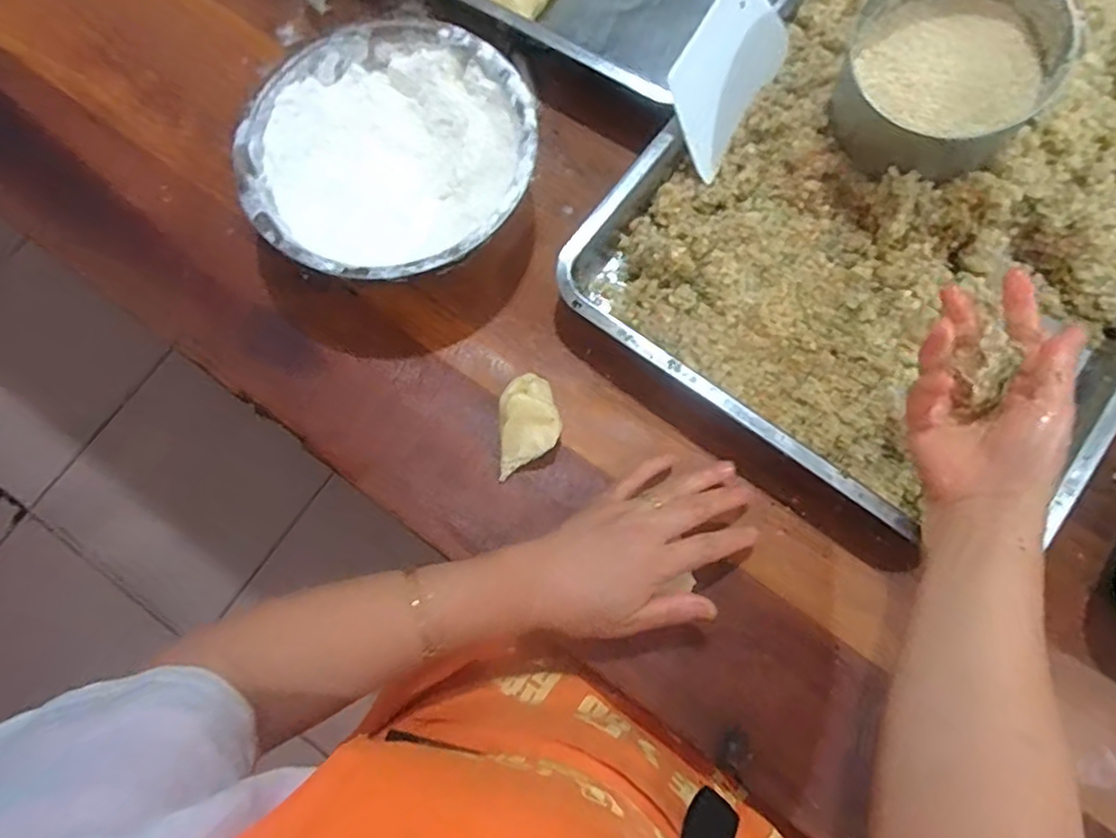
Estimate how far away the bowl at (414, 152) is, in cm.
53.6
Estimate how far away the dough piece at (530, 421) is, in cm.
51.4
